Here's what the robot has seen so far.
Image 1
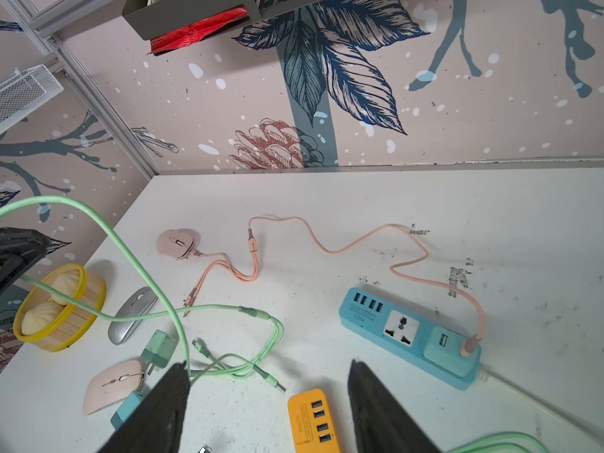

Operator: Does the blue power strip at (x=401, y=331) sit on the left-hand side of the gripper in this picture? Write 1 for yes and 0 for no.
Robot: 0
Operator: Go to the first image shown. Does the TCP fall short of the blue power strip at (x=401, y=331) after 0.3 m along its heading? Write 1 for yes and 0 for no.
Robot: 0
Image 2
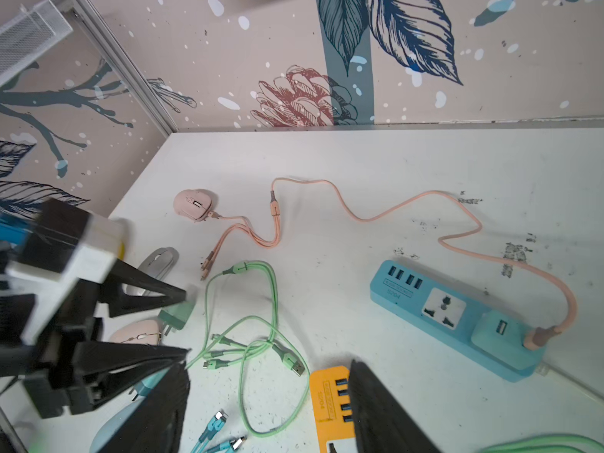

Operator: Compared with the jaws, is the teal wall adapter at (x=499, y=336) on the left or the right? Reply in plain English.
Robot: Should be right.
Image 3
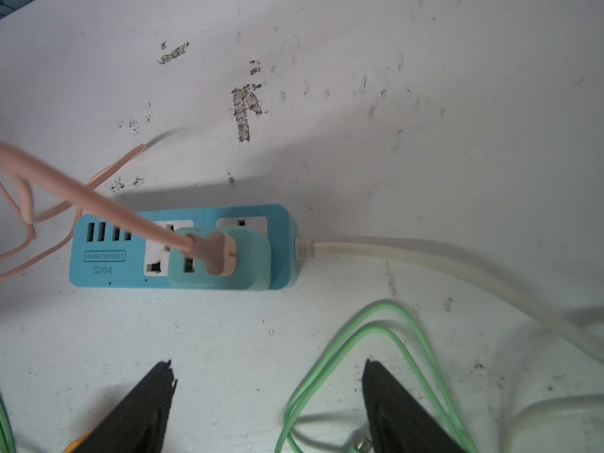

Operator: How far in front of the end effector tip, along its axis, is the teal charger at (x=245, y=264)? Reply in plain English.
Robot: Roughly 0.028 m ahead of the tips.
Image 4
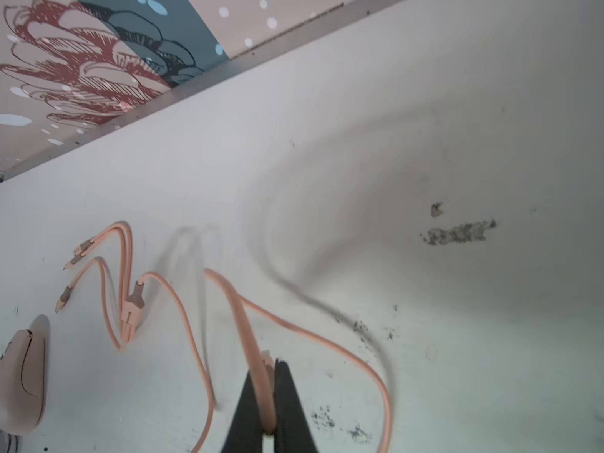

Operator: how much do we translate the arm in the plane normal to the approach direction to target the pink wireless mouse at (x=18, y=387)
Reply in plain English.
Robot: Go 0.287 m left and 0.196 m down.
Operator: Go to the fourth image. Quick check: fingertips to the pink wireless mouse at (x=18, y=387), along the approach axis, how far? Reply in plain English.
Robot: Roughly 0.123 m.
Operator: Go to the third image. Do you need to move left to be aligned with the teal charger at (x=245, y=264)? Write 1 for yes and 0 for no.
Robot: 1
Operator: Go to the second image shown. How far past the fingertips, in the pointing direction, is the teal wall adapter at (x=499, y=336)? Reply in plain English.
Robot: It's 0.099 m.
